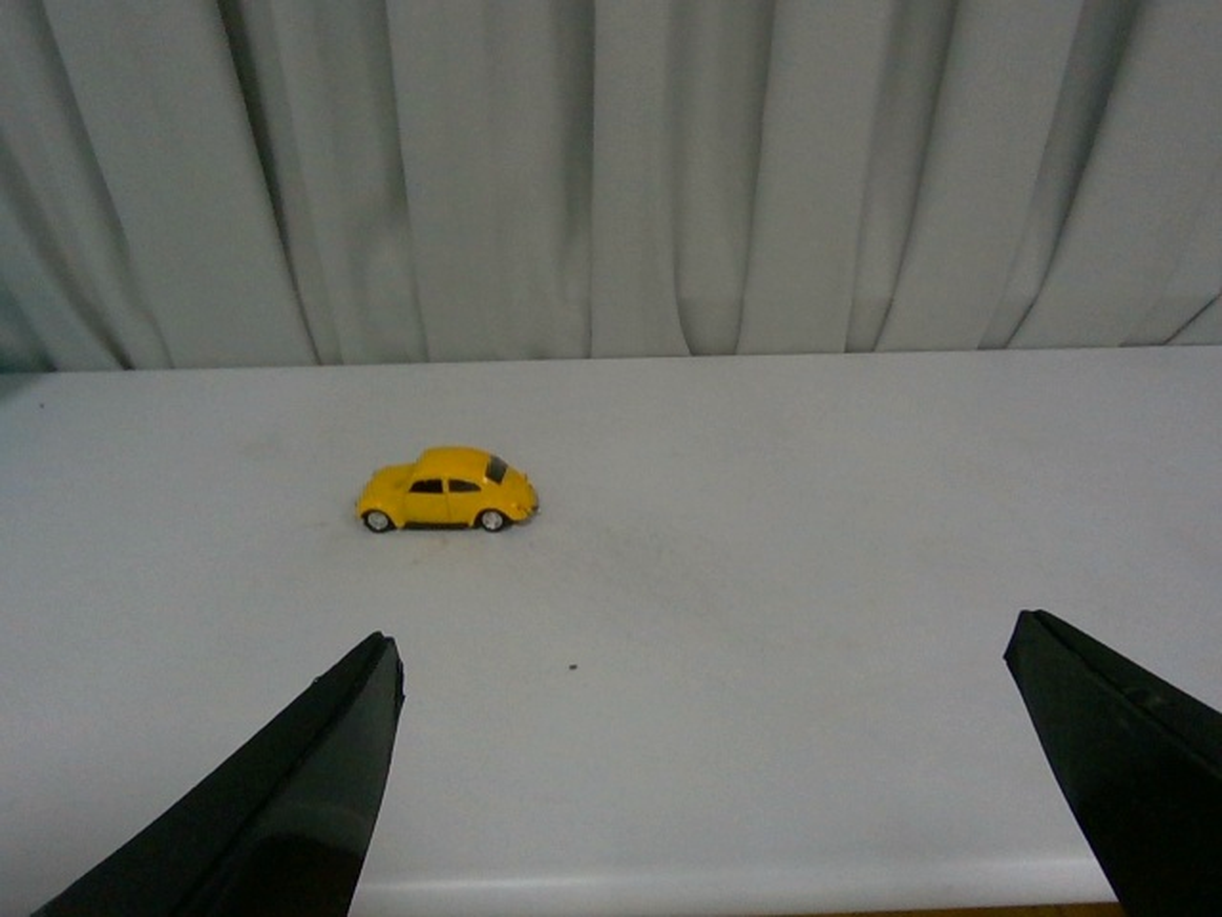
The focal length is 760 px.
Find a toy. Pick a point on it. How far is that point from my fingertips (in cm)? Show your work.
Where the fingertips would meet: pixel (671, 638), depth ≈ 10.0 cm
Toy: pixel (461, 486), depth ≈ 49.6 cm
Ahead = object depth − fingertip depth = 49.6 − 10.0 = 39.6 cm
Right of the fingertips ≈ -10.6 cm
Down from the fingertips ≈ -1.0 cm
Total distance = √(ahead² + right² + down²) = √(39.6² + (-10.6)² + (-1.0)²) = 41.0 cm
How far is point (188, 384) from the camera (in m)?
0.699
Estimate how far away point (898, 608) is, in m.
0.475
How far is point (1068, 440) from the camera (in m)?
0.648
